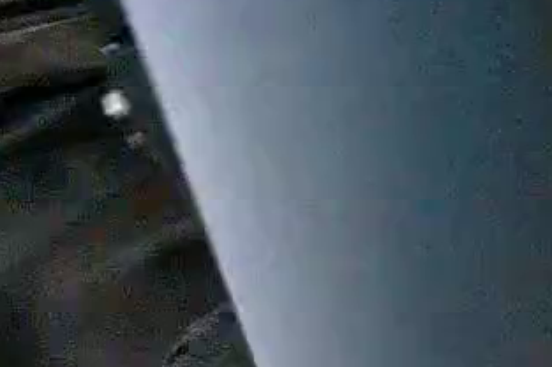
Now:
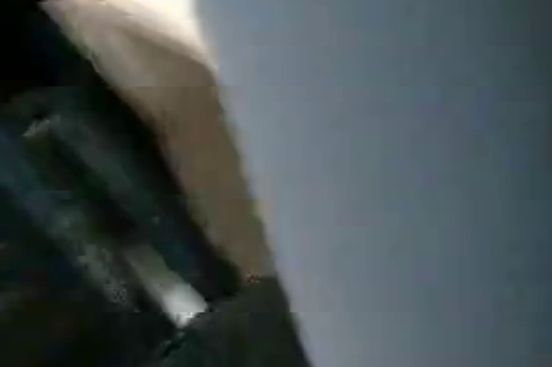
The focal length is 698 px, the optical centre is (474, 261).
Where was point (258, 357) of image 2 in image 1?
on the gripper
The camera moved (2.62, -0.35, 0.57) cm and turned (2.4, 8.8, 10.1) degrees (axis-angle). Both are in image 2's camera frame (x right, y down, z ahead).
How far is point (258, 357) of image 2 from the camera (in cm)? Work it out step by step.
Same point in image 1: it moves with the camera, so can't triangulate
Depth ≈ 7.8 cm
